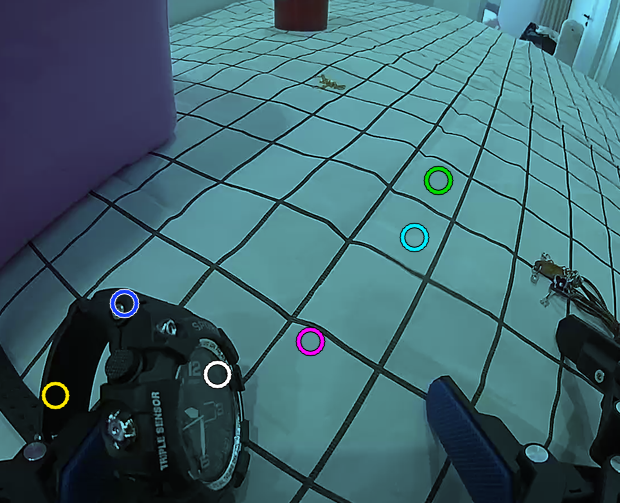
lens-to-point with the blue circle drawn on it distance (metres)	0.070
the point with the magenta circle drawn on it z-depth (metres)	0.123
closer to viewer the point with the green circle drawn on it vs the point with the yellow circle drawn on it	point with the yellow circle drawn on it
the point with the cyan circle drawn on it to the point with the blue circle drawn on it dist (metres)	0.130
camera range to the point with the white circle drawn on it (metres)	0.086
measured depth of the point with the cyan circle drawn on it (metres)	0.160
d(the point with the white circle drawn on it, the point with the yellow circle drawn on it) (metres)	0.053
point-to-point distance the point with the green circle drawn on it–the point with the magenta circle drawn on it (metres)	0.126
